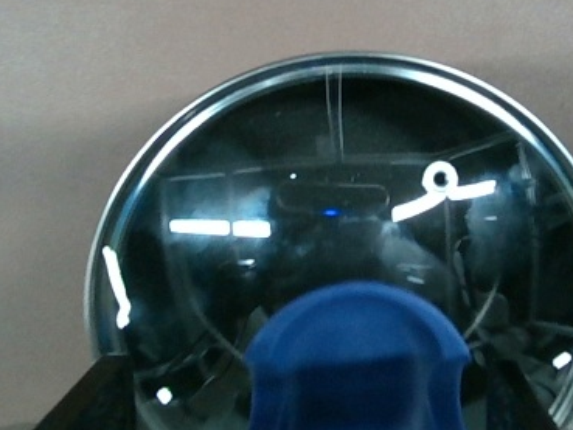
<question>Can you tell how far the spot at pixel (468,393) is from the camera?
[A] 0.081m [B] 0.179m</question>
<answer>B</answer>
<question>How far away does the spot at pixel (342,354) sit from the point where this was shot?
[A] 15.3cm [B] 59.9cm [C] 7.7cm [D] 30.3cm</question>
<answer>A</answer>
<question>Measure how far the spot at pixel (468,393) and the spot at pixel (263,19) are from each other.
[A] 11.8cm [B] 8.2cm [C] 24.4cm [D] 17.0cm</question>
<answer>D</answer>
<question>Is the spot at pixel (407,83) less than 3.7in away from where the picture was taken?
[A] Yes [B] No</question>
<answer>B</answer>
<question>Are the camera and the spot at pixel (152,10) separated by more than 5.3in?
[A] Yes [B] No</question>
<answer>A</answer>
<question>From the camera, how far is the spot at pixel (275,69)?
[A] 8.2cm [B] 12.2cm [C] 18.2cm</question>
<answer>C</answer>
